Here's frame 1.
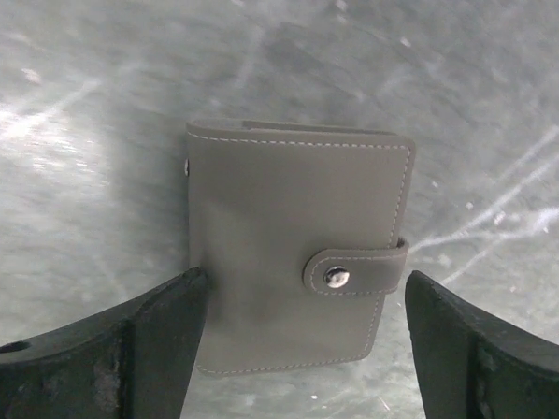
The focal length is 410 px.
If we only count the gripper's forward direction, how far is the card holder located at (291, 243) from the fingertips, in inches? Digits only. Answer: 0.4
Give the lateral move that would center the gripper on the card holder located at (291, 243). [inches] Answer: left: 0.2
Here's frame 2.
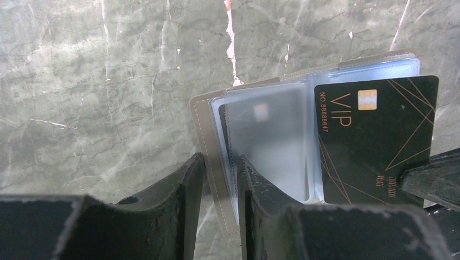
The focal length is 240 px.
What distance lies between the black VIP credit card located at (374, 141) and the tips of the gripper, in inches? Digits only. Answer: 3.5
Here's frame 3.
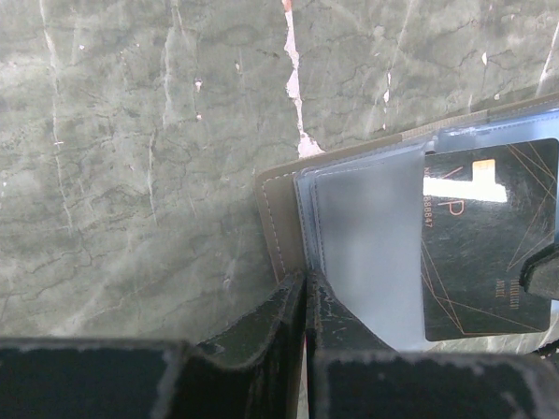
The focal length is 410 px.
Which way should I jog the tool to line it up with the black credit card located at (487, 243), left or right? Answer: right
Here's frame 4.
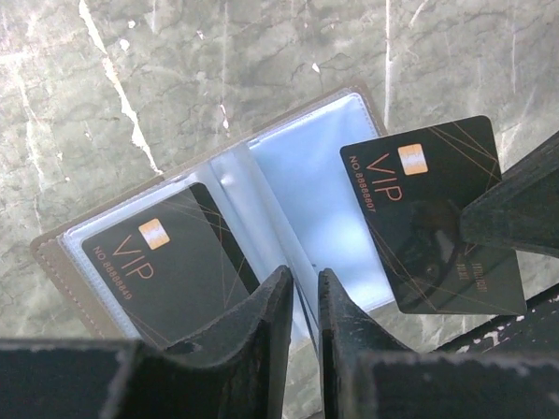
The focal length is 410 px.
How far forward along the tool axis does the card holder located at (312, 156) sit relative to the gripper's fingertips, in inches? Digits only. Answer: 2.5
